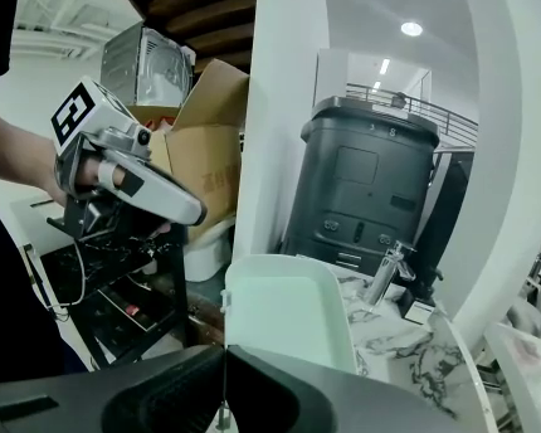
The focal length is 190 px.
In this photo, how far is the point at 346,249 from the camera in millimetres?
801

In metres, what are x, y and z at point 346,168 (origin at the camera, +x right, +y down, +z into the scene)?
(0.295, -0.190, 0.745)

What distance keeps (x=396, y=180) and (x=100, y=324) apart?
138.0 cm

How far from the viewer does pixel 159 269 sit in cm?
111.7

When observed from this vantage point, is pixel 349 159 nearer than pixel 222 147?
Yes

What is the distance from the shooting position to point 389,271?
1.362 ft

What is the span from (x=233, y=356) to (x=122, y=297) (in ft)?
3.324

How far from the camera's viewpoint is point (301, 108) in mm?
1252

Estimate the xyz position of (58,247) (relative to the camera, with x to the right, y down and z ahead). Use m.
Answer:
(-0.455, 0.046, 0.254)

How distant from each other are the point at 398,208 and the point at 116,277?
1.015m

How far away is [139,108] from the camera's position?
771 mm

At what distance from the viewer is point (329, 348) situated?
0.128 m

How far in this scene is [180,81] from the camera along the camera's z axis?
4.103 feet

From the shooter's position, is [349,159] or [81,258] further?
[349,159]

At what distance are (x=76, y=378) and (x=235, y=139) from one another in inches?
43.02

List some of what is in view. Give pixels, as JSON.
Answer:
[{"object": "dish", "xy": [290, 306]}]

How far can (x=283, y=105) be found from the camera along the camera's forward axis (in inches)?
34.40

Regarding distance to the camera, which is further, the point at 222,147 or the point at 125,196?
the point at 222,147
